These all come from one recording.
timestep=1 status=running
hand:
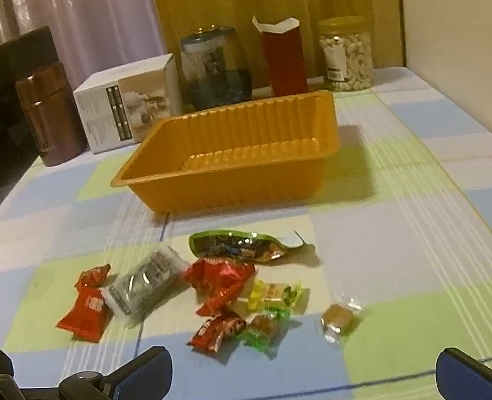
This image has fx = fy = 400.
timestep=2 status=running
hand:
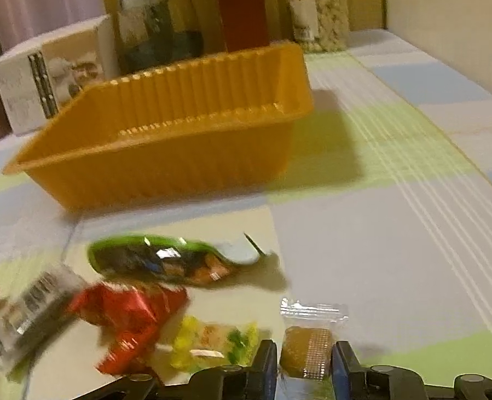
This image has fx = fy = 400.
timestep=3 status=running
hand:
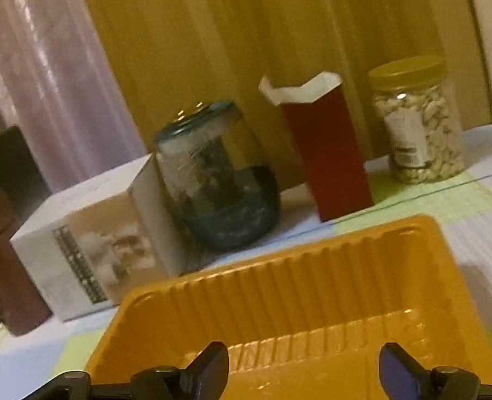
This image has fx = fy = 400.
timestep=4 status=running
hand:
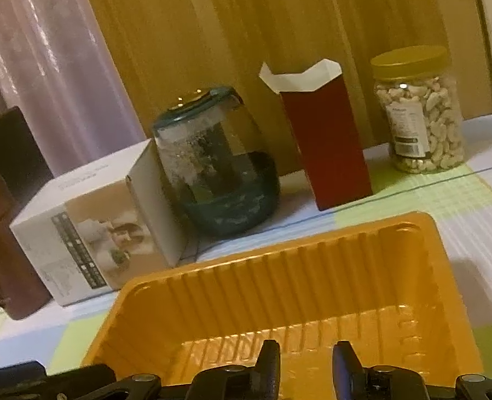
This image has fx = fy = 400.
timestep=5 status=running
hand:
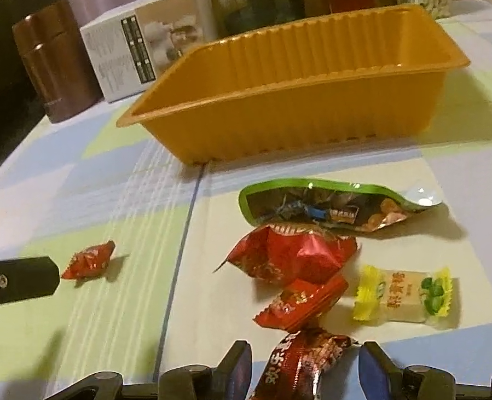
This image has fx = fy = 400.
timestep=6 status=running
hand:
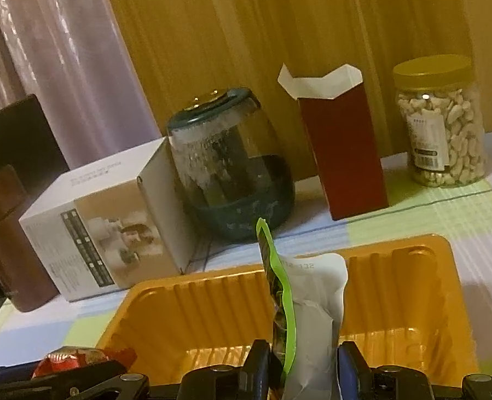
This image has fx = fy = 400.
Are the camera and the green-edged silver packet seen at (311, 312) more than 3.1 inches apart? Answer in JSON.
{"result": true}

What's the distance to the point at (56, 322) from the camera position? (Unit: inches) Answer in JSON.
{"result_in": 18.8}

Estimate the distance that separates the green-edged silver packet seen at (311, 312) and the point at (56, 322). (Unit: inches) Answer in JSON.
{"result_in": 17.9}

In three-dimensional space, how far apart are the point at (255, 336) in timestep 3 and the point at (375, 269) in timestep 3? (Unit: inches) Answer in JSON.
{"result_in": 4.5}

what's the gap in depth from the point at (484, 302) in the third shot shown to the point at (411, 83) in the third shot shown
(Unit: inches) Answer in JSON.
{"result_in": 6.0}

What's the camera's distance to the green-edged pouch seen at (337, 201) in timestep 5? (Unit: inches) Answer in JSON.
{"result_in": 8.6}

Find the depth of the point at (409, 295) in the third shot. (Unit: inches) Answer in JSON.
{"result_in": 11.1}

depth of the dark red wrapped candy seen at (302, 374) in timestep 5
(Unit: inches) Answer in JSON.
{"result_in": 5.5}

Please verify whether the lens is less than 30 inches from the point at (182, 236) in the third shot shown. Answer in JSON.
{"result": true}

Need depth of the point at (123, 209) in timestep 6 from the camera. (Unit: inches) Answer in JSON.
{"result_in": 17.1}

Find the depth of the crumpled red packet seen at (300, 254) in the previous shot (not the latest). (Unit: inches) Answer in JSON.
{"result_in": 7.5}

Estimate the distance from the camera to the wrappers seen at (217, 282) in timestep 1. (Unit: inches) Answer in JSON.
{"result_in": 13.9}

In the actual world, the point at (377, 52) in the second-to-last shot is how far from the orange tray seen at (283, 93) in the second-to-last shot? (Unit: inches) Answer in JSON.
{"result_in": 7.7}

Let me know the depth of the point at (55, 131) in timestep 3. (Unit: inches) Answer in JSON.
{"result_in": 55.9}

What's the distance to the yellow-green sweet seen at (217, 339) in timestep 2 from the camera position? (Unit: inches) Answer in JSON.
{"result_in": 7.8}

